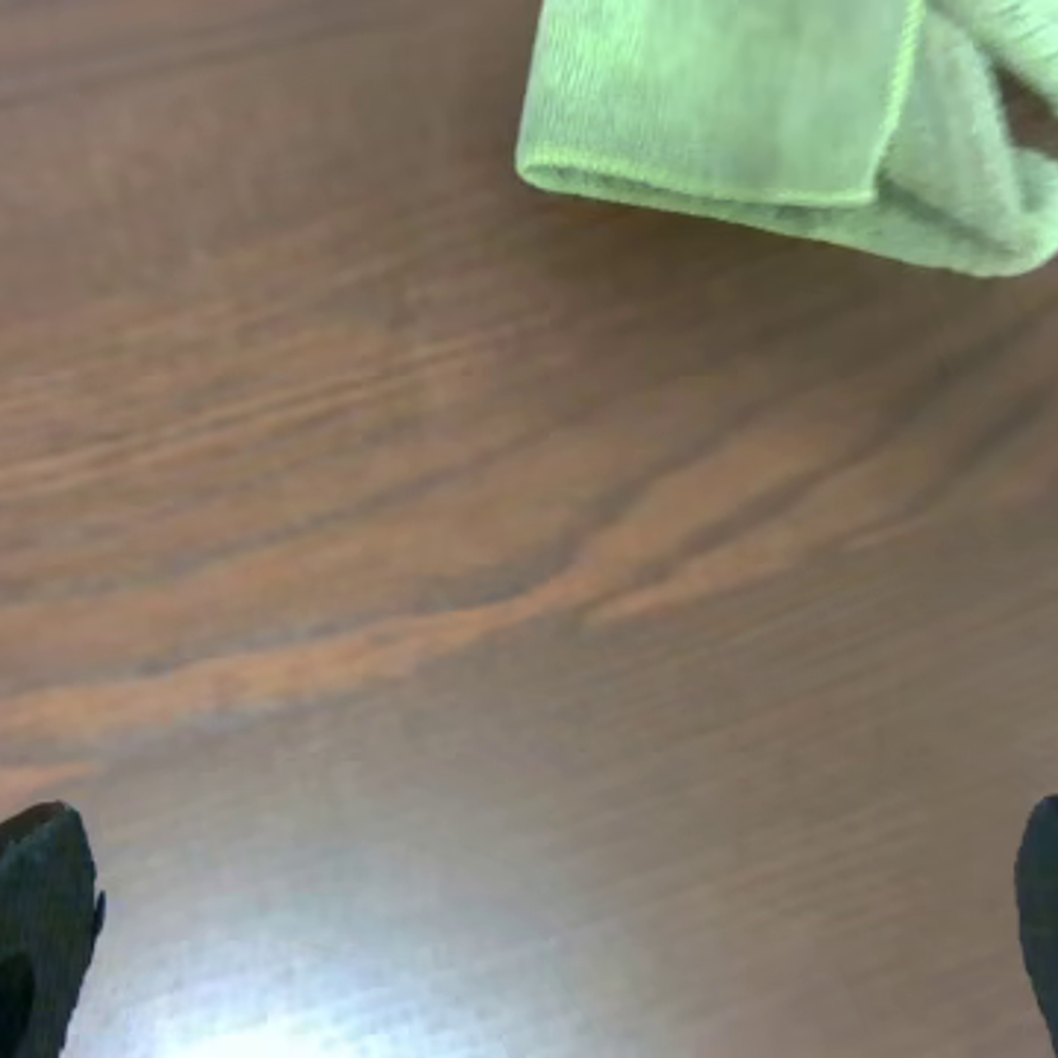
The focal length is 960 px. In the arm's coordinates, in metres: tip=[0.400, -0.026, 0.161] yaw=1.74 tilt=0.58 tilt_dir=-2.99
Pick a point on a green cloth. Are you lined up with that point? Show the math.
Green cloth: at (780, 116)
Where the gripper would land: (536, 745)
Error right in the image ≈ 0.066 m
Error up in the image ≈ 0.172 m
Image right, in the arm's axes = (cos(yaw), sin(yaw)) = (cos(1.74), sin(1.74)) = (-0.168, 0.986)
Image up, in the arm's axes = (-sin(yaw), cos(yaw)) = (-0.986, -0.168)
Move = error right * image right + error up * image up = 0.066 * (-0.168, 0.986) + 0.172 * (-0.986, -0.168) = (-0.181, 0.036) m
Goal = tip + move = (0.400, -0.026) + (-0.181, 0.036) = (0.219, 0.010) m
Distance to move = sqrt((-0.181)^2 + 0.036^2) = 0.185 m
Lined up (within 0.02 m)? 0.185 >= 0.02, so no
